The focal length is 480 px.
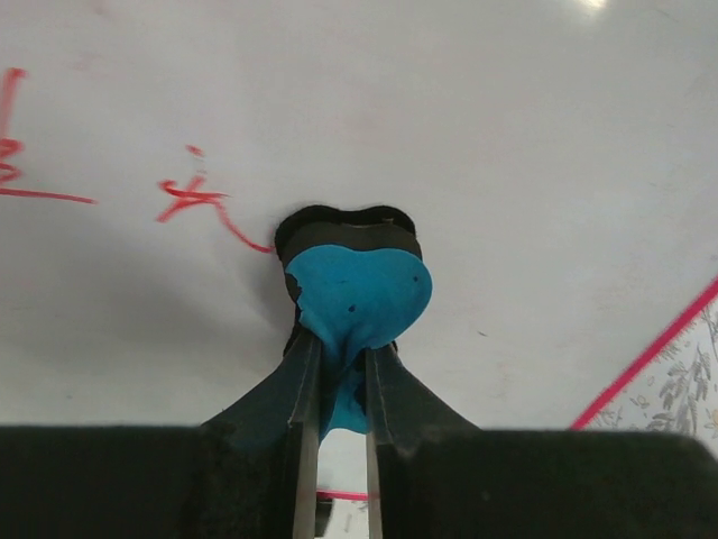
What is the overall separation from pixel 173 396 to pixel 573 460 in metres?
0.167

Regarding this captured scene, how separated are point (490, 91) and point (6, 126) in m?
0.113

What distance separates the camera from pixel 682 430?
332 millimetres

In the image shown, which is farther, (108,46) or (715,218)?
(715,218)

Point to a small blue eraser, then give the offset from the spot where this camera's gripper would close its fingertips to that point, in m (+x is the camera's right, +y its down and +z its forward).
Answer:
(358, 298), offset (0.004, -0.014, -0.026)

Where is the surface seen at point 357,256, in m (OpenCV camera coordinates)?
(0.000, -0.003, 0.119)

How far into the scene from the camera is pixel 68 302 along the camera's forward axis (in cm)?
14.4

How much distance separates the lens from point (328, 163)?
0.400ft

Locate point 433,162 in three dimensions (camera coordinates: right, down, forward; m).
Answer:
(0.019, -0.027, 0.124)

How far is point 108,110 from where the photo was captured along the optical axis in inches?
4.31

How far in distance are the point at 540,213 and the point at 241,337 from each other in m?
0.100

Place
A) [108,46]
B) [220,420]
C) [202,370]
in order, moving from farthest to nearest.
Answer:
[202,370] > [108,46] > [220,420]

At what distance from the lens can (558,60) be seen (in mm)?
110

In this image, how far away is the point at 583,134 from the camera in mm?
122

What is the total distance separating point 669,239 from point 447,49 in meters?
0.093

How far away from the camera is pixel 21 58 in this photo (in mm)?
101

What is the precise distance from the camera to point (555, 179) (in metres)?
0.130
